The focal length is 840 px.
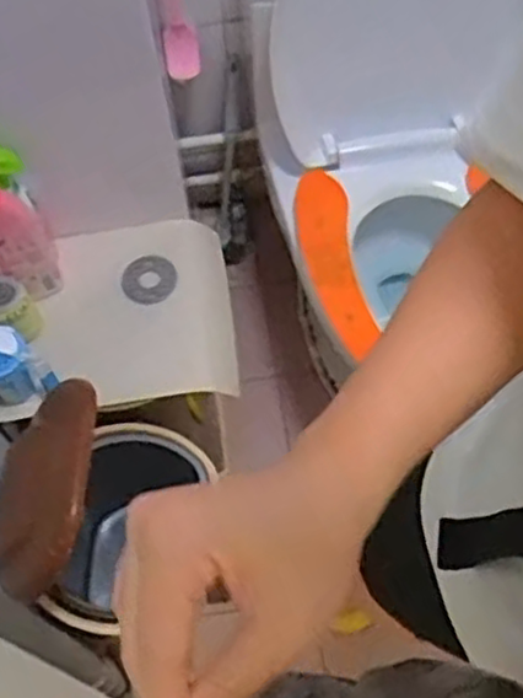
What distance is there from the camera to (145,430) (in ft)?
3.87

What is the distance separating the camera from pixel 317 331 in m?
1.58

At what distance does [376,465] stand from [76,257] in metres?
0.95

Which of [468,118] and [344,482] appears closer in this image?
[344,482]

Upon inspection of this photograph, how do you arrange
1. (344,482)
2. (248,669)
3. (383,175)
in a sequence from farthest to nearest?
(383,175) → (344,482) → (248,669)

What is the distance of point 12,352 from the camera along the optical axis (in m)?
1.08

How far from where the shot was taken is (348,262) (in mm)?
1171

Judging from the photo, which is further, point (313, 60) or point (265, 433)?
point (265, 433)

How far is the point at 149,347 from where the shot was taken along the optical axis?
3.871 ft

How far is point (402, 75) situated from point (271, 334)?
0.55 meters

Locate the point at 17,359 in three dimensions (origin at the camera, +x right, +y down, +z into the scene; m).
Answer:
(-0.315, 0.013, 1.079)

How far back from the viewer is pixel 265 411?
59.54 inches

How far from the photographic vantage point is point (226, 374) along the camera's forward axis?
118.2 cm

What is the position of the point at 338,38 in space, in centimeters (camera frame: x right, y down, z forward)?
(10.6, -42.8, 115.0)

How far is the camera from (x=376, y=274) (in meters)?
1.44

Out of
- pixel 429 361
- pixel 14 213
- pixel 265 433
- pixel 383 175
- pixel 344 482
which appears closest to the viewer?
pixel 344 482

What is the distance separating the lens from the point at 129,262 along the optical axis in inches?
48.71

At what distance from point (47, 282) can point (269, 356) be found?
1.622 ft

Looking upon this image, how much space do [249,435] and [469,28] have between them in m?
0.76

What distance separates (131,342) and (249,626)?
0.91m

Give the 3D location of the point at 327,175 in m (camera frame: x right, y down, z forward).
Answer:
(0.099, -0.262, 1.261)

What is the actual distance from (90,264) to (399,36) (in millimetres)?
547

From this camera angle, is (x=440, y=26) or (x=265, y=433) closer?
(x=440, y=26)
